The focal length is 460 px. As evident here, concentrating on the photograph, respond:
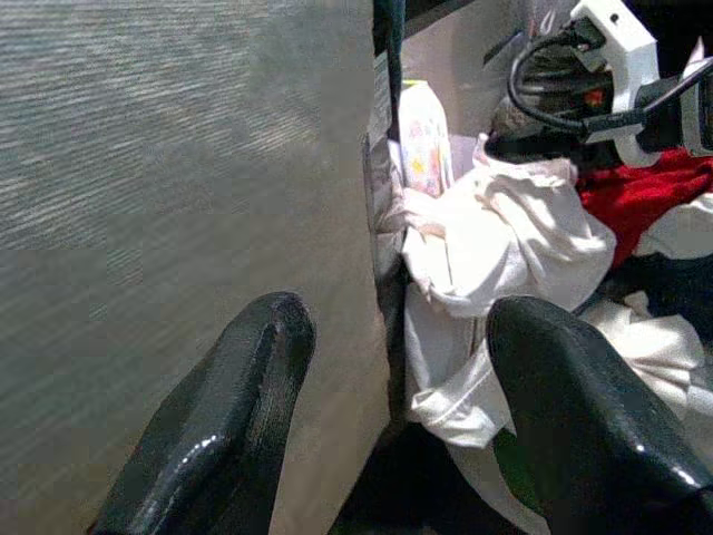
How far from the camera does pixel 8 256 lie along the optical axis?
121 mm

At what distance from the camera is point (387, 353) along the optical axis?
42.0 centimetres

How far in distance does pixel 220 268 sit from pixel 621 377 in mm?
159

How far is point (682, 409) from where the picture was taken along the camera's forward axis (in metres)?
0.357

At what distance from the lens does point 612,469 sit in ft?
0.196

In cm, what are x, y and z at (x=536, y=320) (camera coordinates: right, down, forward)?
(3.2, 1.0, 8.3)

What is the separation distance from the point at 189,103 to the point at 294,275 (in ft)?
0.360

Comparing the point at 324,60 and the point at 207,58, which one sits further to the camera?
the point at 324,60

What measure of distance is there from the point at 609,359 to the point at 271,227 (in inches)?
6.75

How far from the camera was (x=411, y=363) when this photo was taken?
17.84 inches

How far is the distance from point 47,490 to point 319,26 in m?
0.218

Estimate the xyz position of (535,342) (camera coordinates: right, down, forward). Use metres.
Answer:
(0.032, 0.014, 0.082)

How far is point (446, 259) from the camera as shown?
0.405 metres

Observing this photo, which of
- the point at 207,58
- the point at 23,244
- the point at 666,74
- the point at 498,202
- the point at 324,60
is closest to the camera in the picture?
the point at 23,244

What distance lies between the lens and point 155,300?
16.5cm

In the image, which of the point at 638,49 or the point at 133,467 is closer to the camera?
the point at 133,467

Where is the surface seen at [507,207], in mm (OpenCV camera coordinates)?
(126, -50, 390)

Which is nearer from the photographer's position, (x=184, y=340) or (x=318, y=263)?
(x=184, y=340)

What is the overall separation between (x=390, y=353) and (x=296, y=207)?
0.778 feet

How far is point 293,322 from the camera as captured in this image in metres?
0.091

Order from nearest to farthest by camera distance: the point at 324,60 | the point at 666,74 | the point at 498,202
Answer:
the point at 324,60 < the point at 666,74 < the point at 498,202

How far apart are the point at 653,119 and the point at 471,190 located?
17.8 cm

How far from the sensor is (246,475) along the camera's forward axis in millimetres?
63
